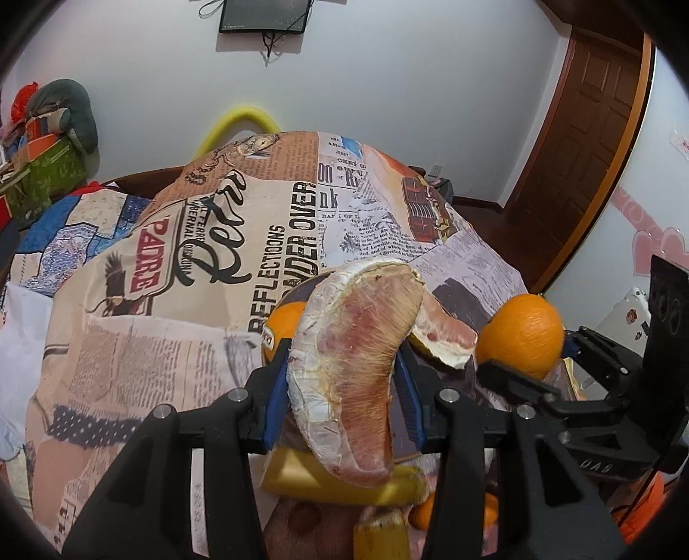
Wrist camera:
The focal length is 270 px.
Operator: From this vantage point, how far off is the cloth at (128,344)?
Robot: 17 cm.
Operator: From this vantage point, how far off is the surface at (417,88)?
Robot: 120 cm.
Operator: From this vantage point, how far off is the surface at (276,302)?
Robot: 25 cm.
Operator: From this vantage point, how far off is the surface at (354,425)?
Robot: 9 cm.
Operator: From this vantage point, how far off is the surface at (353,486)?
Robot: 13 cm.
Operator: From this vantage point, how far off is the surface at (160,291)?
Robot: 22 cm.
